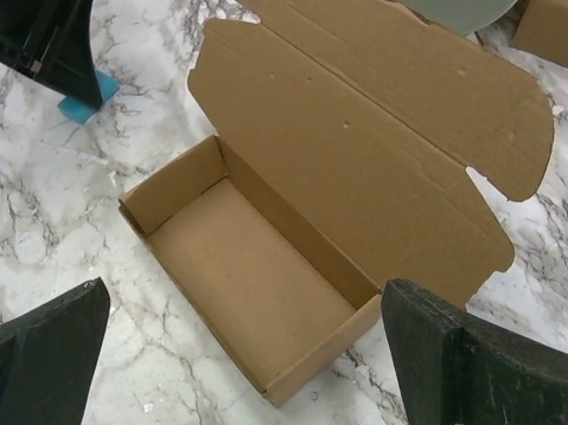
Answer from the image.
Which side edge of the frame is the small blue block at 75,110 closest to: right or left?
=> Left.
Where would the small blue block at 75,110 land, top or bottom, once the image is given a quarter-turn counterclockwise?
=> Bottom.
